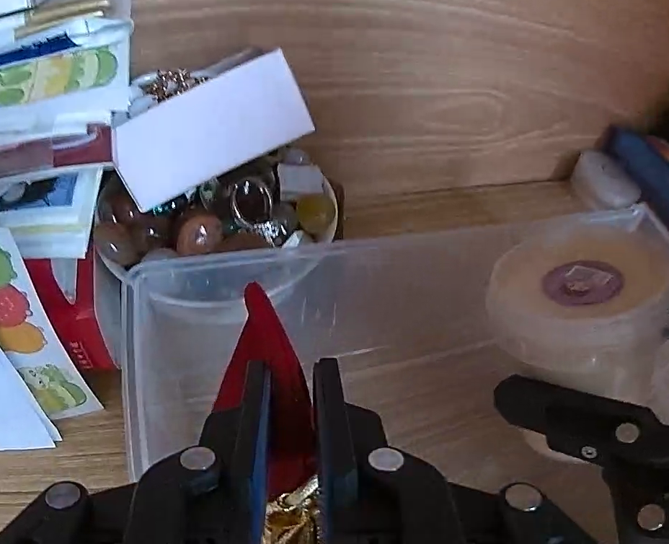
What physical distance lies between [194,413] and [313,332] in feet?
0.213

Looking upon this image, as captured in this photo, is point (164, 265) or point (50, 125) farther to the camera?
point (164, 265)

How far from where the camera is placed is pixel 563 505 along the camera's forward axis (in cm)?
16.6

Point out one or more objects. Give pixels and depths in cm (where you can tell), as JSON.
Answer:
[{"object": "clear plastic bin", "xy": [225, 270]}, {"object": "white box", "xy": [211, 133], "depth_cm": 14.3}, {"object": "red gift tag", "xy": [262, 329], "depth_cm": 12.2}]

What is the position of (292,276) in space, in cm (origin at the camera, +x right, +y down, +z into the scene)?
(-1.5, 0.2, 15.9)

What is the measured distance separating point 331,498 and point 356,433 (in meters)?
0.019

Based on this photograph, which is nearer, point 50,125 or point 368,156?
point 50,125

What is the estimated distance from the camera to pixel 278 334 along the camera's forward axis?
12.0 centimetres

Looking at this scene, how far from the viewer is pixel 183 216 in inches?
6.23

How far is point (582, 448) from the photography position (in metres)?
0.101

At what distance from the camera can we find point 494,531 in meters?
0.066

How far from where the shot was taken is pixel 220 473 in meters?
0.076

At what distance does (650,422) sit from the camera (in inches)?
3.50

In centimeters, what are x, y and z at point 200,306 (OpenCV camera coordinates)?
(-4.8, 1.3, 15.3)

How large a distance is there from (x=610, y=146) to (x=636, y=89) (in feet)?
0.193

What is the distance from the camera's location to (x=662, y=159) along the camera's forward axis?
28.3cm

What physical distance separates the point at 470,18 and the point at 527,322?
0.609ft

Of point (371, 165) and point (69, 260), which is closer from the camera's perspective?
point (69, 260)
